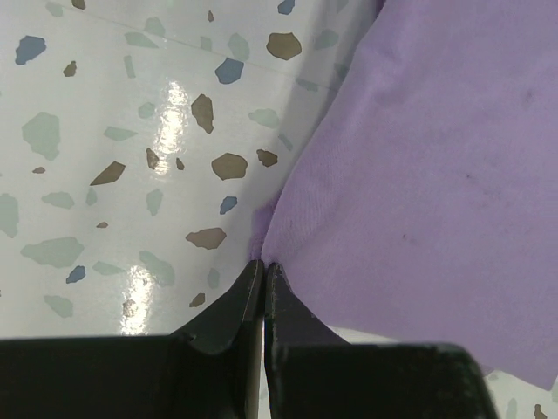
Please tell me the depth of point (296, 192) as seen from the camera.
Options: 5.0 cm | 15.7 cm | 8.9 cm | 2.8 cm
15.7 cm

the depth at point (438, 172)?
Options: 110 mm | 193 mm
193 mm

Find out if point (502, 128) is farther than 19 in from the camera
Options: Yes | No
No

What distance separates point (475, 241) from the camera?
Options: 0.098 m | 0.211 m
0.211 m

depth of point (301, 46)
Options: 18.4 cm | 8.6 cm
18.4 cm

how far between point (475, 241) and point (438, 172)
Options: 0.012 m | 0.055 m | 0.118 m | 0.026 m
0.055 m

